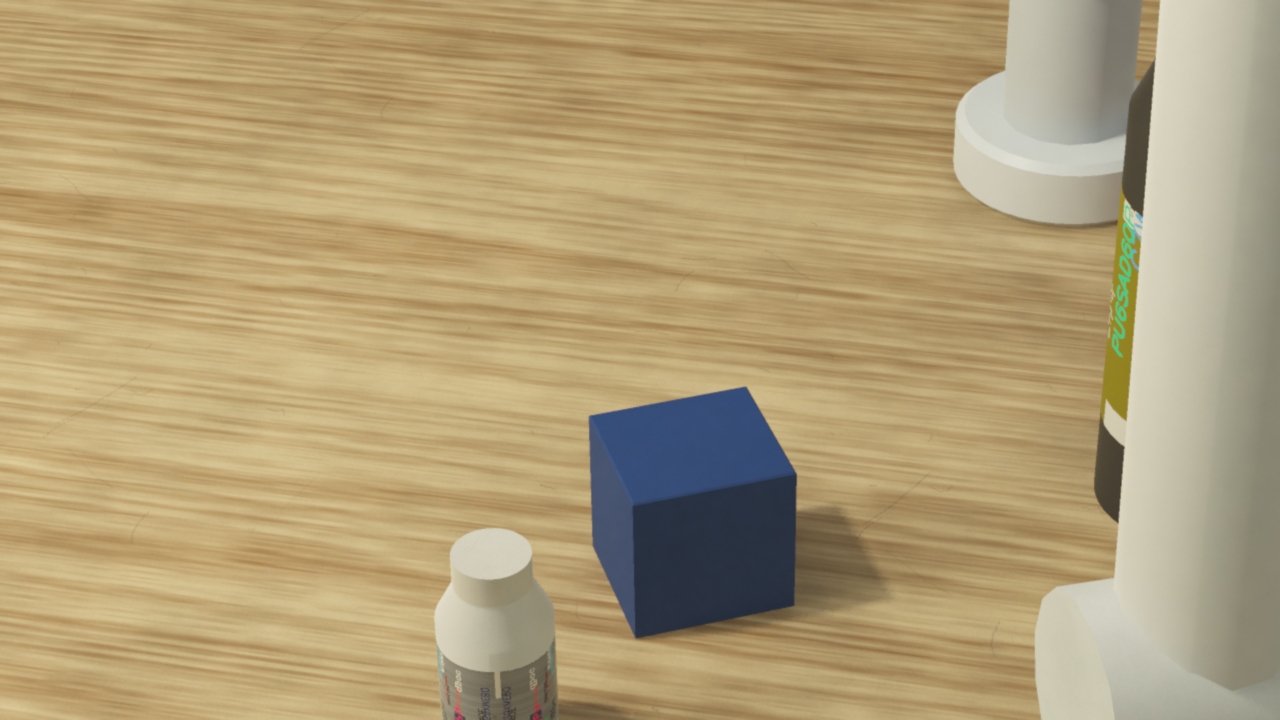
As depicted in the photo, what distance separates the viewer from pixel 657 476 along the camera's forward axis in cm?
113.3

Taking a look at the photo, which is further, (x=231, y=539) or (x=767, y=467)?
(x=231, y=539)

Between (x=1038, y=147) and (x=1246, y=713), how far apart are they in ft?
1.81

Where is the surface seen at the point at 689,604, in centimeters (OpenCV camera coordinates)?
(2.0, 9.8, 115.5)

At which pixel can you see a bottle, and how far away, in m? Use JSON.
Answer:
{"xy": [495, 633], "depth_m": 1.052}

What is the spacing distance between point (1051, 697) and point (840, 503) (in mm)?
291

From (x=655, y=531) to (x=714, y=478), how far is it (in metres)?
0.03

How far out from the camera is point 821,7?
1.60m

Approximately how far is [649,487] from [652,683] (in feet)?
0.26

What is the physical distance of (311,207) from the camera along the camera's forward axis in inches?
56.41

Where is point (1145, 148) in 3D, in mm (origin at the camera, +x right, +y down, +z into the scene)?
(195, -82, 1116)

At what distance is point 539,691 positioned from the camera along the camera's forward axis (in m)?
1.07

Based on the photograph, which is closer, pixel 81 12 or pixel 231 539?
pixel 231 539

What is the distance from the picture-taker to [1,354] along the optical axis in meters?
1.33

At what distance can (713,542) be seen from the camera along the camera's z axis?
3.743 ft

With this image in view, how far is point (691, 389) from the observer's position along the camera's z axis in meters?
1.30

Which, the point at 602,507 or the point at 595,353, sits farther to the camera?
the point at 595,353

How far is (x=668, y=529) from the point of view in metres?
1.13
